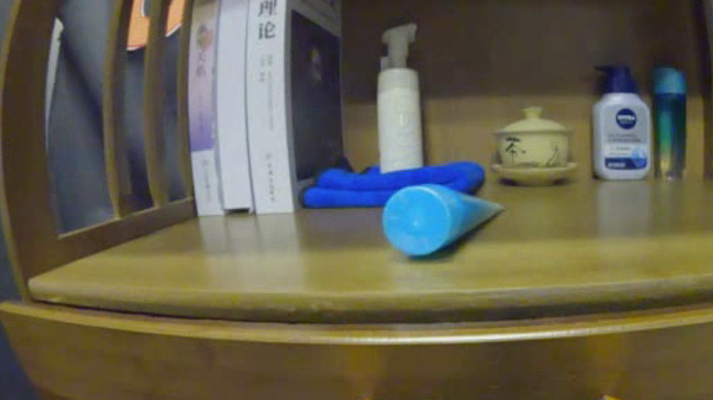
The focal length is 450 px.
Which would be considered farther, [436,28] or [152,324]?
[436,28]

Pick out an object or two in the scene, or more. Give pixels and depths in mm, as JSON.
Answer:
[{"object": "countertop", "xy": [670, 262], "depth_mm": 136}]

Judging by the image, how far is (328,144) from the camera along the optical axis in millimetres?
471

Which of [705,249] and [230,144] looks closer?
[705,249]

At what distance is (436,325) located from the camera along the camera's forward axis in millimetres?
136

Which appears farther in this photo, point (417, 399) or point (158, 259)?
point (158, 259)

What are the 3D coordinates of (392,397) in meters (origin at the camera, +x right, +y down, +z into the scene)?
(0.008, 0.073, 0.131)

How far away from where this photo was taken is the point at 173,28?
1.191 feet

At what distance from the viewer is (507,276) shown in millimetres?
149

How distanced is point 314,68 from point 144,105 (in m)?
0.173

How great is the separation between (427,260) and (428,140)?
328 millimetres

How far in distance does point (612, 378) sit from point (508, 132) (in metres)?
0.320

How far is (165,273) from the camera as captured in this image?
0.671 feet

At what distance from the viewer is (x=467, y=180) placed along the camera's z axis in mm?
377

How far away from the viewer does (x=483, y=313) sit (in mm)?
135

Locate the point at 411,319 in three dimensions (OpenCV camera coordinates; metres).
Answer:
(0.017, 0.045, 0.141)

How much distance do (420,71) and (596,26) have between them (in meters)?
0.208

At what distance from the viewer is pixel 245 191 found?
0.386m
